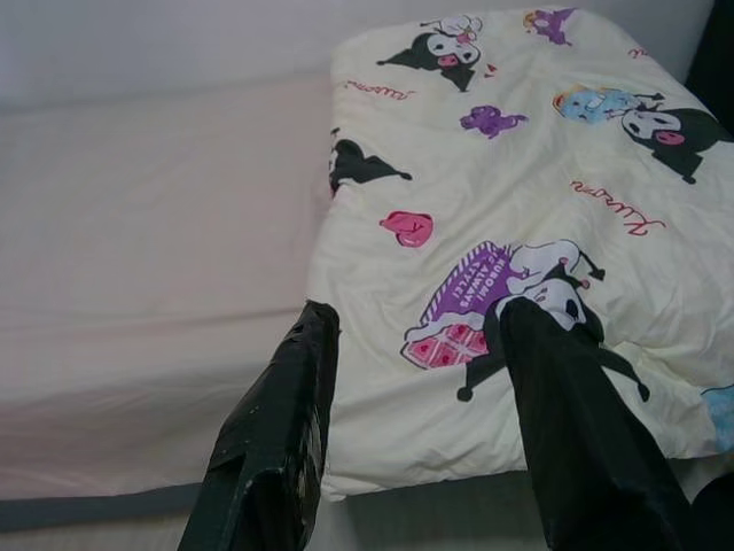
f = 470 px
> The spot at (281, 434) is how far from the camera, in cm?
Approximately 6.5 cm.
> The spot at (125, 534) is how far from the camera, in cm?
Approximately 88.0 cm.
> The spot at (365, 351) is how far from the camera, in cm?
Approximately 51.9 cm.
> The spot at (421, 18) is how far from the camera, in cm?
Approximately 109.3 cm.
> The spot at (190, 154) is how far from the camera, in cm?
Approximately 95.1 cm.
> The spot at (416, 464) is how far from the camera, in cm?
Approximately 47.1 cm.
